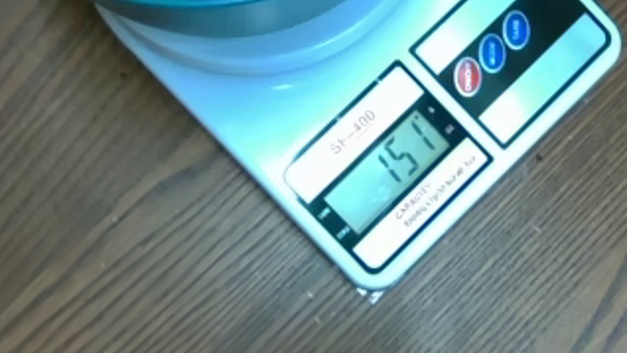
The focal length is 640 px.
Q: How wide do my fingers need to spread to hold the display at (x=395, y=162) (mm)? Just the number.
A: 20
